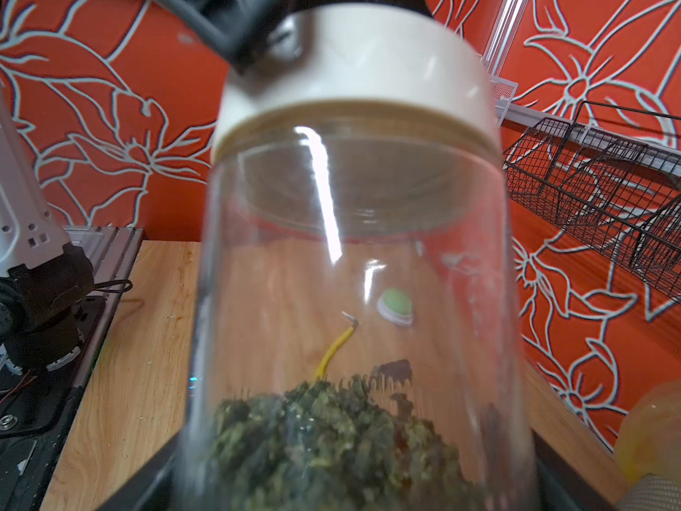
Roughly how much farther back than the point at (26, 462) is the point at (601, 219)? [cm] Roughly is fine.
17cm
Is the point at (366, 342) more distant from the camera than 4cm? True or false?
true
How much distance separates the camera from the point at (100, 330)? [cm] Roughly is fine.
46cm
